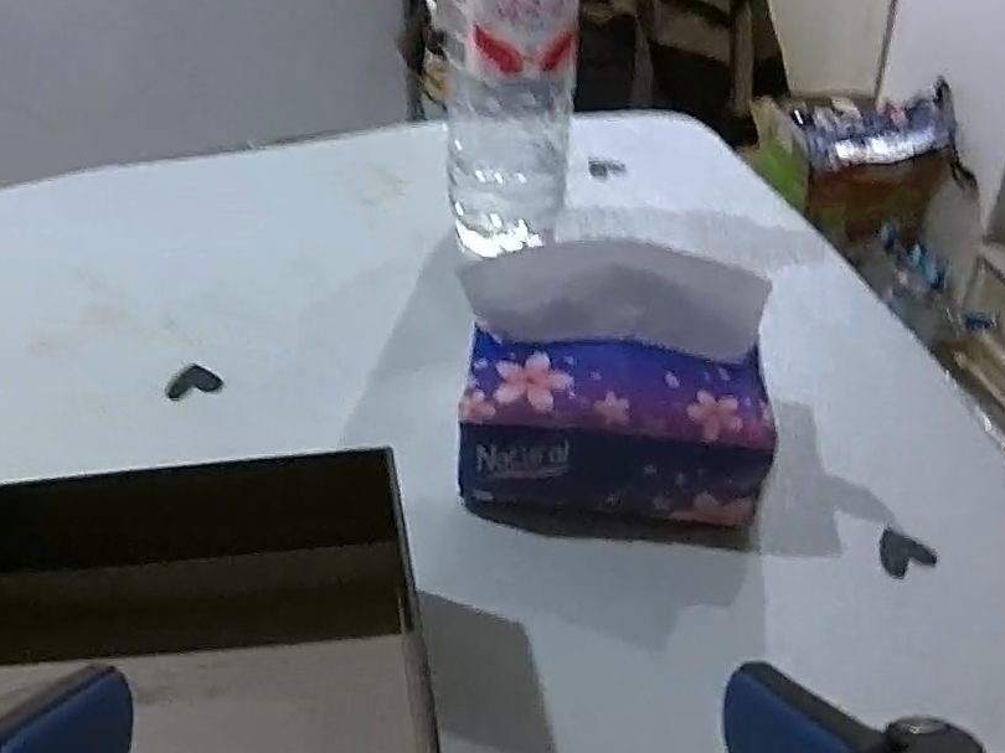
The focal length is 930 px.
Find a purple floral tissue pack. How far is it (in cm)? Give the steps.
Pixel: (585, 408)
Opposite edges: (468, 376), (764, 387)
Apparent span = √((764 − 468)² + (387 − 376)²) = 296 px
Physical span ≈ 10.9 cm
Depth = focal length × physical span / apparent span = 930 × 10.9 / 296 = 34.2 cm
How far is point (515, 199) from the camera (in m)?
0.460
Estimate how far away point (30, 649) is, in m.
0.299
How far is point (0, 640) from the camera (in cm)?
30.0
